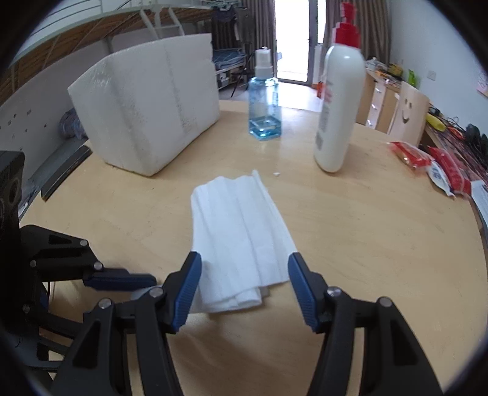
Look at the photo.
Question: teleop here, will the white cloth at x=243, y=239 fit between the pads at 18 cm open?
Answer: Yep.

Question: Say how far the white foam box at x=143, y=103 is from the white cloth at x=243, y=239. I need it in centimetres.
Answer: 17.0 cm

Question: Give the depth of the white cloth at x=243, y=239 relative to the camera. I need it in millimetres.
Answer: The white cloth at x=243, y=239 sits about 138 mm away.

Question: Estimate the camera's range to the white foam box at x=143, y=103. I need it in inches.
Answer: Around 6.0 in.

